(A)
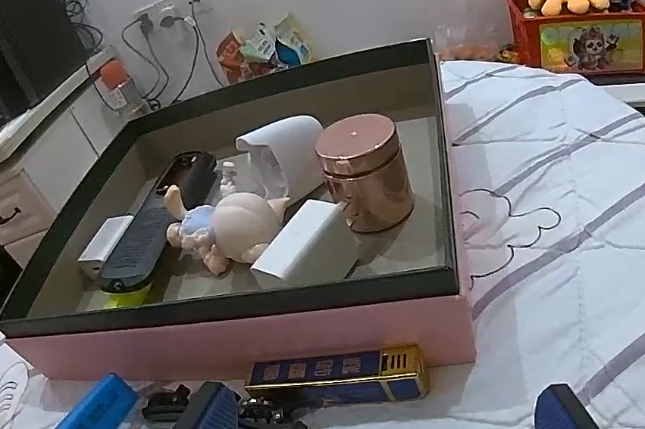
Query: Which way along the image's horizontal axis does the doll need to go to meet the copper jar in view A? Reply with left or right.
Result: Right.
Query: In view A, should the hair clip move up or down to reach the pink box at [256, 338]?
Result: Up.
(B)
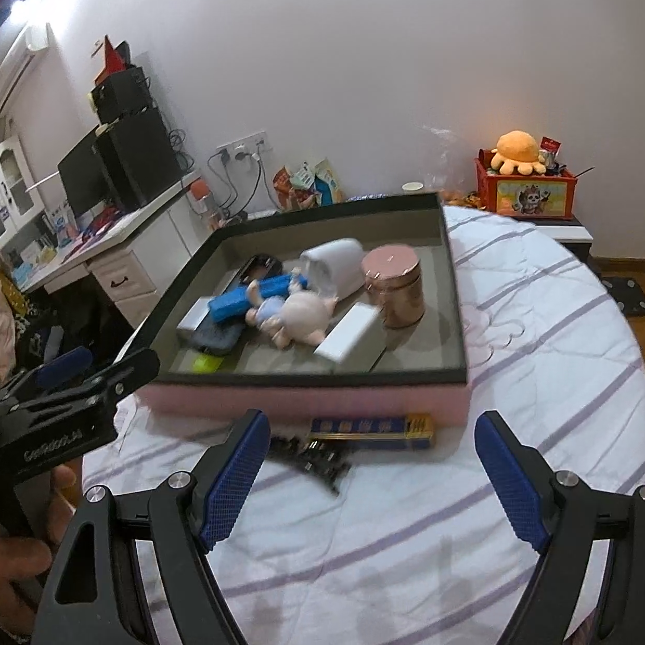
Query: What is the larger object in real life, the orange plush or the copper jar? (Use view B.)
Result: The orange plush.
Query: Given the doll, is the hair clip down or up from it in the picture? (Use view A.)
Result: Down.
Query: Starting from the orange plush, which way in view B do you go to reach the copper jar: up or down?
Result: Down.
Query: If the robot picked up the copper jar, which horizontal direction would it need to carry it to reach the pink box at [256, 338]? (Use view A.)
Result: Left.
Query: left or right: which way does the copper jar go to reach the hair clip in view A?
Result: Left.
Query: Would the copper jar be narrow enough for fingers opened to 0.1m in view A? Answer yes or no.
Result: Yes.
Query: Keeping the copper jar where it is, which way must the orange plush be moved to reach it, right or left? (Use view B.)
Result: Left.
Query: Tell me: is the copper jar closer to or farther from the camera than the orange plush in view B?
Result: Closer.
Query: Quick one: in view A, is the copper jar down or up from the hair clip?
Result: Up.
